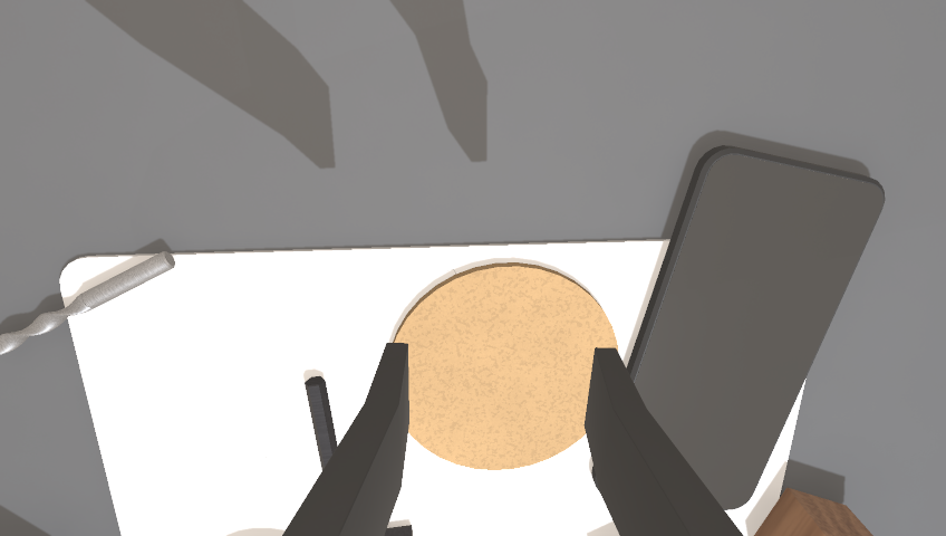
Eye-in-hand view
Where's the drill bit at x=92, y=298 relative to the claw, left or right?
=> Easy: left.
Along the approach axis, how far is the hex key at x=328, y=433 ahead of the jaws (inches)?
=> I'd say 2.6in.
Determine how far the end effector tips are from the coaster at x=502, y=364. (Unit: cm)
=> 9.1cm in a straight line.
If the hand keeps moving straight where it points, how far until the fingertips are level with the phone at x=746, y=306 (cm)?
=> About 8.4cm, forward only.
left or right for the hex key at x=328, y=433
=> The hex key at x=328, y=433? left.
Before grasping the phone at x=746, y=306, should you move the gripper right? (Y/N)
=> Y.
